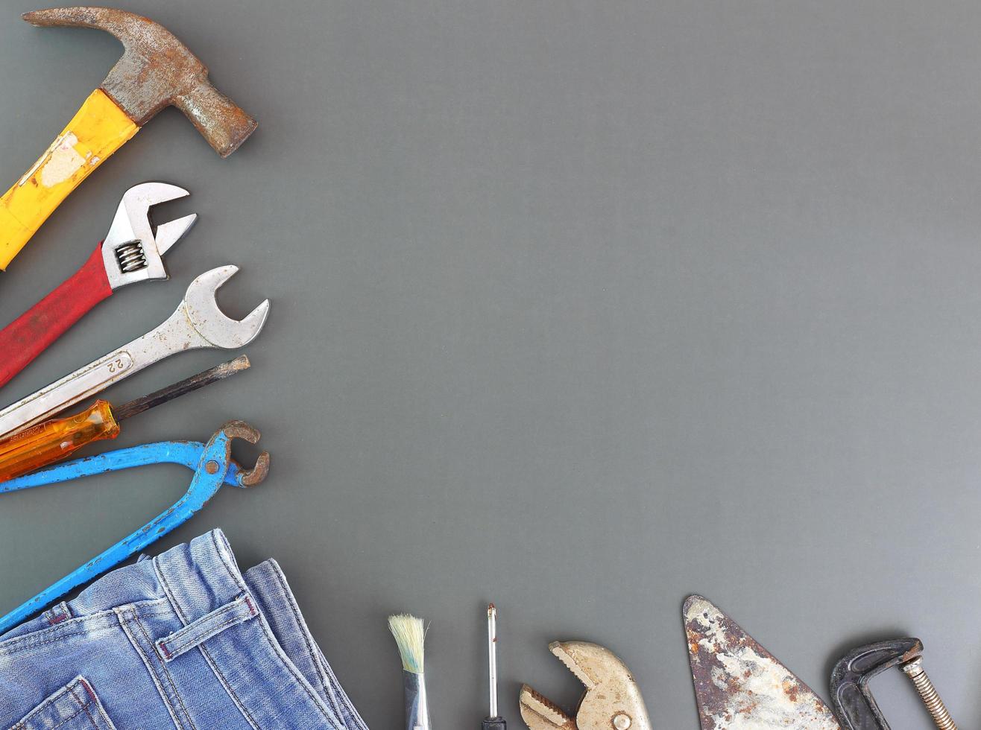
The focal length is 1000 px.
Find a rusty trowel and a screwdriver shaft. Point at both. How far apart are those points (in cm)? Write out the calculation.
Rusty trowel: at (745, 678), depth ~ 53.3 cm
Screwdriver shaft: at (493, 657), depth ~ 51.5 cm
Offset in the image plane ~ 13.6 cm
Depth offset = 53.3 - 51.5 = 1.8 cm
Straight-line distance = sqrt(offset in the image plane**2 + depth offset**2) = sqrt(13.6**2 + 1.8**2) = 13.7 cm
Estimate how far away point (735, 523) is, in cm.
53.6
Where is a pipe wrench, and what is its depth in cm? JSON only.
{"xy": [598, 696], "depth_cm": 51.6}
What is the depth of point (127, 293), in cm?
52.3
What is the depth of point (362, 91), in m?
0.533
